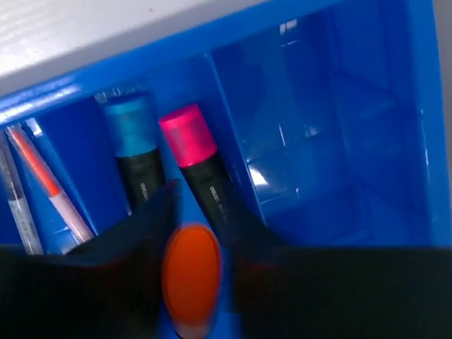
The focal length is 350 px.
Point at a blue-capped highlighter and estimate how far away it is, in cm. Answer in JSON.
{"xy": [130, 118], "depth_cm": 20.1}
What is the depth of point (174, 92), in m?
0.214
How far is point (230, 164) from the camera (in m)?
0.223
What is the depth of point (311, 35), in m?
0.215
